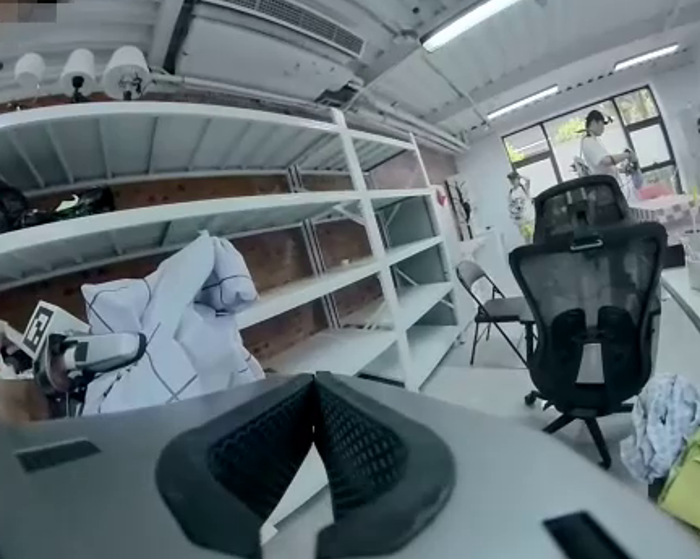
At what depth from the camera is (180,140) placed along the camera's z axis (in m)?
0.836

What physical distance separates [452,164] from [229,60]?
4.895m

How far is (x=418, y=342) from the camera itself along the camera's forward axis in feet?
6.846

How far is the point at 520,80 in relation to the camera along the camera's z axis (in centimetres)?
241.6

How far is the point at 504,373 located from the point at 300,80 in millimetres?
2634

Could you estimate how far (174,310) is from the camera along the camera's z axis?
8.13 inches

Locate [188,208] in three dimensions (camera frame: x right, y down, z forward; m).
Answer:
(-0.525, -0.227, 0.672)

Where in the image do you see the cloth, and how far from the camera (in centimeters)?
(177, 321), 20.5 centimeters

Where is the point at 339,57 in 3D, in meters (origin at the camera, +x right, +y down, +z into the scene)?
(-0.030, -1.720, 1.467)

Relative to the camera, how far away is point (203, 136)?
88.4cm

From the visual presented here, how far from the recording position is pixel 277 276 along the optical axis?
162.9 centimetres

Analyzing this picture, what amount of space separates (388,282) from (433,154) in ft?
12.138

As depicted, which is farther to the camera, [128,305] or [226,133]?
[226,133]

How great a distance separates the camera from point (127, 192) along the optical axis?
94.2 centimetres

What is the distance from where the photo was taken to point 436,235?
2.133m

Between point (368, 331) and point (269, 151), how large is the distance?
4.202ft

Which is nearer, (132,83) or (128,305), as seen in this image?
(128,305)

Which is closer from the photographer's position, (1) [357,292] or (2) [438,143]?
(1) [357,292]
